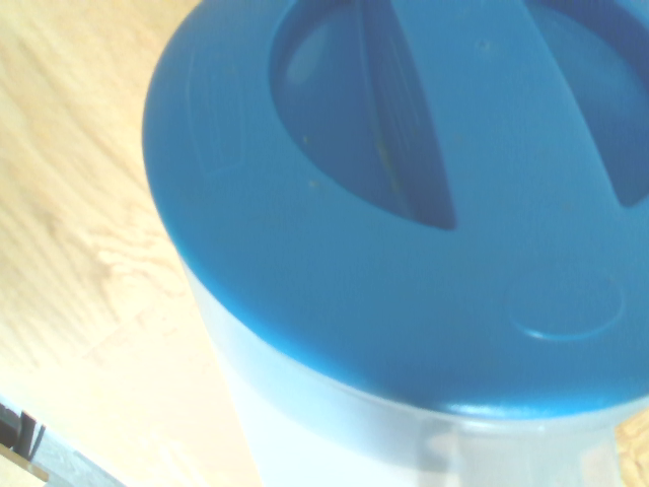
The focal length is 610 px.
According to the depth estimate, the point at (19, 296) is 36 cm from the camera.
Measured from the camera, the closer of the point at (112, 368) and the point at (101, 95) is the point at (101, 95).
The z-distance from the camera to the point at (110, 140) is 34 cm.
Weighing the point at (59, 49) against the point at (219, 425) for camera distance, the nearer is the point at (59, 49).
